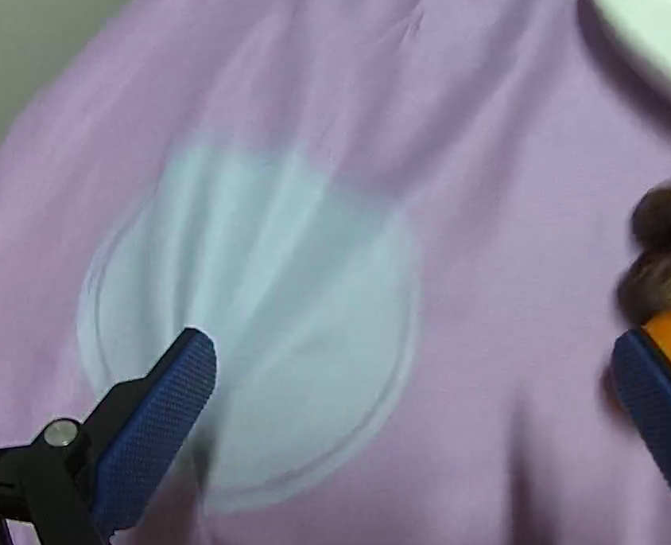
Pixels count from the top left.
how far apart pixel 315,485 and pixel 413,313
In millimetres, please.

The distance separating pixel 315,485 and pixel 413,313 is roughly 74 mm.

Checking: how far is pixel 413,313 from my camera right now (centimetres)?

In this image, the depth of pixel 413,313 is roughly 18.2 cm.

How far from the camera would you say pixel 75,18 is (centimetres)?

The camera sees pixel 75,18 at a depth of 106.0 cm.

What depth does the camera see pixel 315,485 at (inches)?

Pixel 315,485 has a depth from the camera of 6.1 in.

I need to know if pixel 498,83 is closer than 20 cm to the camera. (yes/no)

No

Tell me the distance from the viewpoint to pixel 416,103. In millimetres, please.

Along the camera's viewing axis, pixel 416,103 is 238 mm out.

